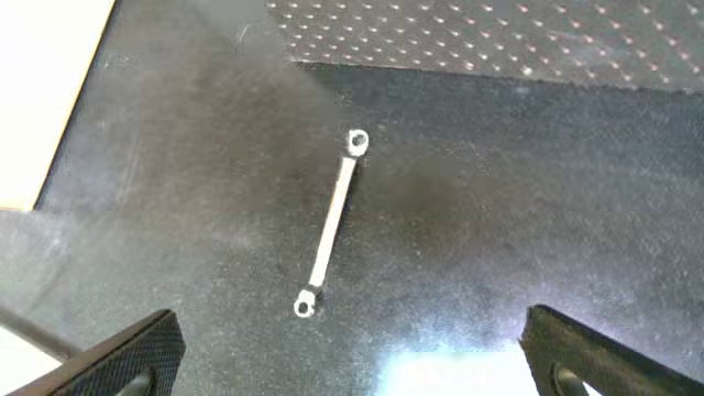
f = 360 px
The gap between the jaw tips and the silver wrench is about 27.3 cm.
